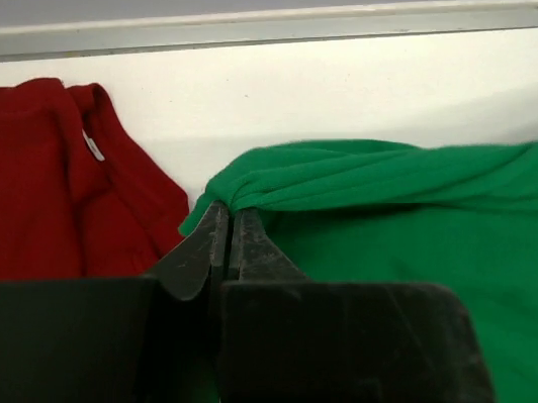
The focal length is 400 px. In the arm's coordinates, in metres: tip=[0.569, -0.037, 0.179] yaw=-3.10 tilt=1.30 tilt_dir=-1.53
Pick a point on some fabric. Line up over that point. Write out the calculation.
Fabric: pixel (25, 203)
Where the gripper would land: (237, 211)
Offset right in the picture ~ -0.144 m
Offset up in the picture ~ 0.037 m
Picture right, in the arm's axes = (cos(yaw), sin(yaw)) = (cos(-3.10), sin(-3.10)) = (-0.999, -0.042)
Picture up, in the arm's axes = (-sin(yaw), cos(yaw)) = (0.042, -0.999)
Move = offset right * picture right + offset up * picture up = -0.144 * (-0.999, -0.042) + 0.037 * (0.042, -0.999) = (0.145, -0.031) m
Target = tip + move = (0.569, -0.037) + (0.145, -0.031) = (0.714, -0.068) m
Length of the move = sqrt(0.145**2 + (-0.031)**2) = 0.148 m
Lined up already (within 0.02 m)? 0.148 >= 0.02, so no
